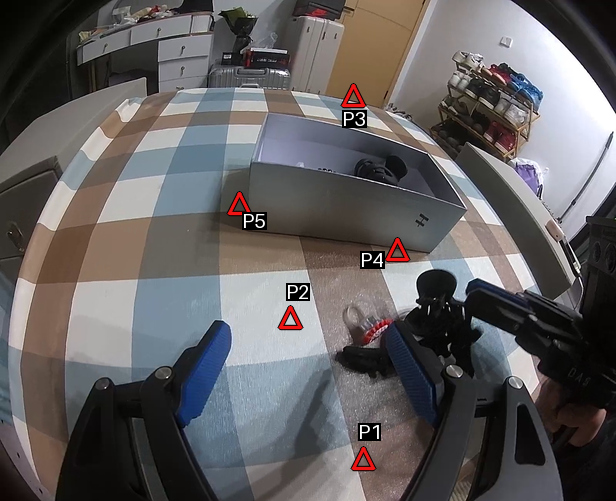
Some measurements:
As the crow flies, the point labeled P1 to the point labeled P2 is 107mm.
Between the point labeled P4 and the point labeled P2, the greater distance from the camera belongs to the point labeled P4.
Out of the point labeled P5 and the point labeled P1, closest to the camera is the point labeled P1.
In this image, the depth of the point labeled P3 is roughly 1901mm.
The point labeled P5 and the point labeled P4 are 151mm apart.
